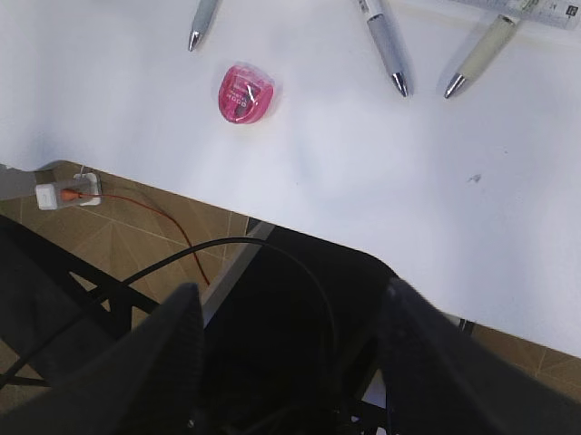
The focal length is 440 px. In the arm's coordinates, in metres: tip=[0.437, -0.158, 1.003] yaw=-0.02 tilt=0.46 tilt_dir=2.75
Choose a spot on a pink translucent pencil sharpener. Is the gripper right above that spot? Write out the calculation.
Pink translucent pencil sharpener: at (247, 90)
Where the gripper would land: (411, 164)
Gap right in the picture ≈ -0.121 m
Gap up in the picture ≈ 0.049 m
Picture right, in the arm's axes = (cos(yaw), sin(yaw)) = (cos(-0.02), sin(-0.02)) = (1.000, -0.020)
Picture up, in the arm's axes = (-sin(yaw), cos(yaw)) = (0.020, 1.000)
Move = gap right × picture right + gap up × picture up = -0.121 × (1.000, -0.020) + 0.049 × (0.020, 1.000) = (-0.120, 0.051) m
Goal = tip + move = (0.437, -0.158) + (-0.120, 0.051) = (0.317, -0.107) m
Distance to move = √((-0.120)² + 0.051²) = 0.130 m
Lined up (within 0.02 m)? 0.130 ≥ 0.02, so no
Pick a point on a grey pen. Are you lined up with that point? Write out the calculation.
Grey pen: at (201, 18)
Where the gripper would land: (411, 164)
Gap right in the picture ≈ -0.166 m
Gap up in the picture ≈ 0.101 m
Picture right, in the arm's axes = (cos(yaw), sin(yaw)) = (cos(-0.02), sin(-0.02)) = (1.000, -0.020)
Picture up, in the arm's axes = (-sin(yaw), cos(yaw)) = (0.020, 1.000)
Move = gap right × picture right + gap up × picture up = -0.166 × (1.000, -0.020) + 0.101 × (0.020, 1.000) = (-0.164, 0.104) m
Goal = tip + move = (0.437, -0.158) + (-0.164, 0.104) = (0.273, -0.054) m
Distance to move = √((-0.164)² + 0.104²) = 0.194 m
Lined up (within 0.02 m)? 0.194 ≥ 0.02, so no
